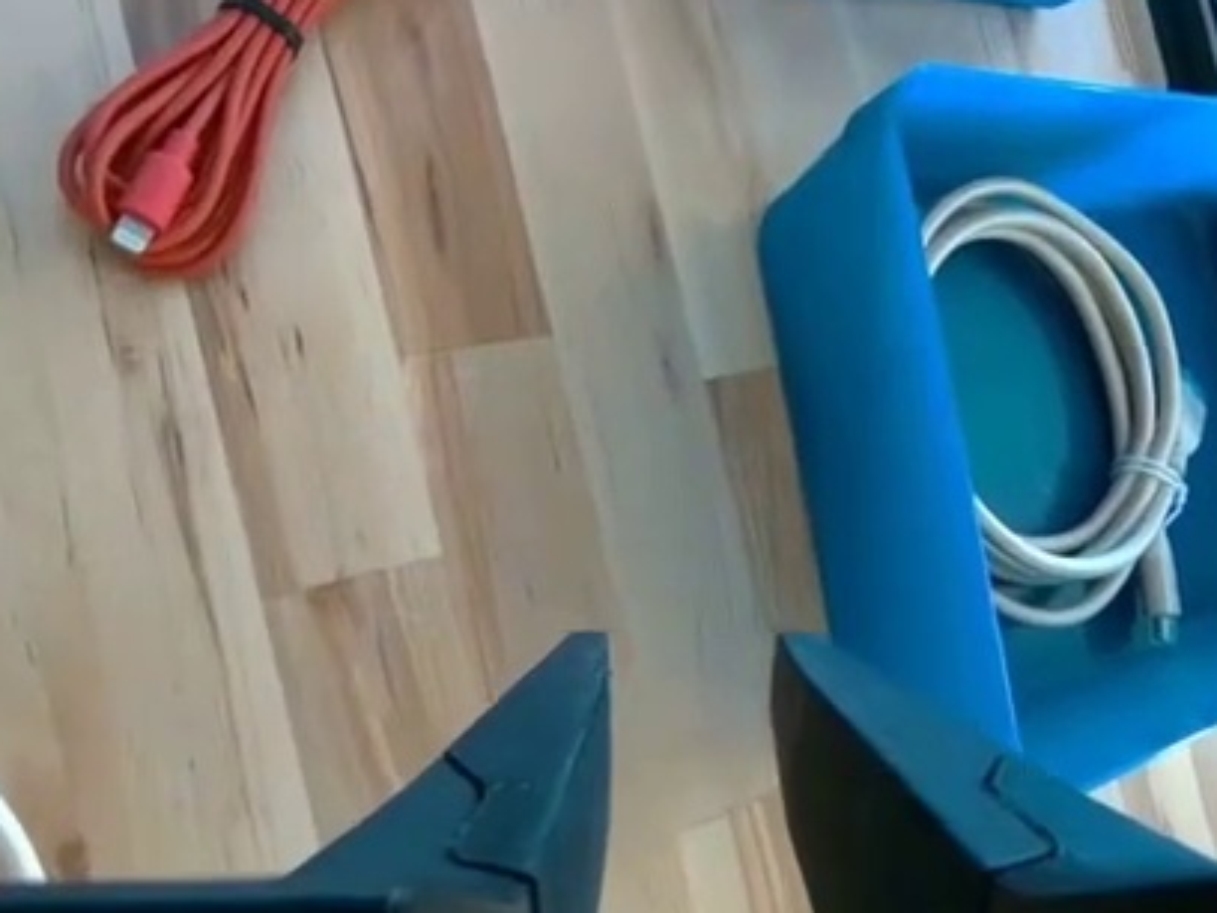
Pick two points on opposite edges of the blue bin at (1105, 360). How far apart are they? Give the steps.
Actual size ≈ 18.3 cm
Opposite edges: (1047, 80), (1184, 734)
Apparent size = √((1184 − 1047)² + (734 − 80)²) = 668 px
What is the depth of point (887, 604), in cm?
26.0
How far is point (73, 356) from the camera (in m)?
0.202
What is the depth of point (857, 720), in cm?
8.1
